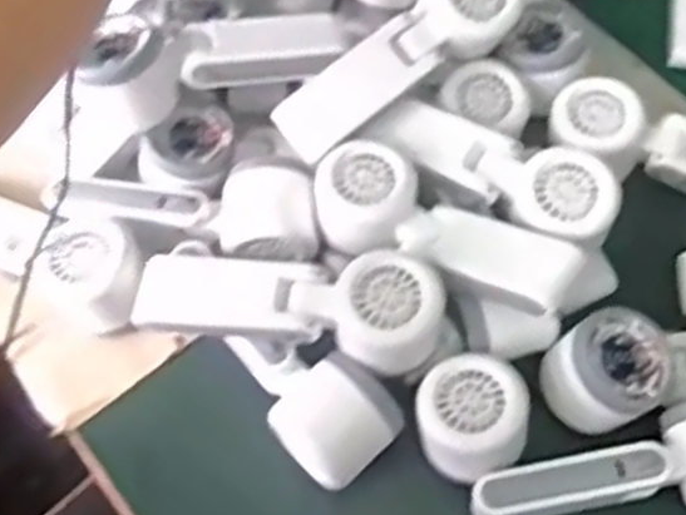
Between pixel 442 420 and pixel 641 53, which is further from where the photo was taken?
pixel 641 53

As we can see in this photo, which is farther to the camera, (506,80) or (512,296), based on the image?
(506,80)

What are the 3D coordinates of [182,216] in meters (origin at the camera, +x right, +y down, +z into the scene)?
(-0.098, -0.026, 0.575)

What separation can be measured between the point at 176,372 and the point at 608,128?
12.01 inches

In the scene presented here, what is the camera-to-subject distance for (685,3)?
65.2 cm

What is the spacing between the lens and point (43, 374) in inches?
22.98

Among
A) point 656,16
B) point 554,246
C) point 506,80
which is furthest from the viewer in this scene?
point 656,16

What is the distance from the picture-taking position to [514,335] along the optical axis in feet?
1.725

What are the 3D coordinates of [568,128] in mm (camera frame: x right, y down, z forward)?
(140, -80, 567)

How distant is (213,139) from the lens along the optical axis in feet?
1.956

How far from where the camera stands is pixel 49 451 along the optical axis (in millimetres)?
1221

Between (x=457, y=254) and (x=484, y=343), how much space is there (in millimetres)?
53

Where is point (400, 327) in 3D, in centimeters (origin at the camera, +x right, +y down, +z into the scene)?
(3.0, 3.6, 48.4)

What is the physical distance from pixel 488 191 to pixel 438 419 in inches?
5.28

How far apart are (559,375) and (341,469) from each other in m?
0.132

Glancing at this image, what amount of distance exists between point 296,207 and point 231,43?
0.370ft

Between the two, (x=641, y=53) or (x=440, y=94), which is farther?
(x=641, y=53)

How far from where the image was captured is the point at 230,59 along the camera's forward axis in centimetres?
56.6

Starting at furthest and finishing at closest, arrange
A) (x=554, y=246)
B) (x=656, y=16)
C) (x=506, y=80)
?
1. (x=656, y=16)
2. (x=506, y=80)
3. (x=554, y=246)

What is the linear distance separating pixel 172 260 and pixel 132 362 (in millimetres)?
75

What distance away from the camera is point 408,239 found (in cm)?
53.1

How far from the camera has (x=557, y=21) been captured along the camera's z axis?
604mm

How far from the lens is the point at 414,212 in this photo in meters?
0.538
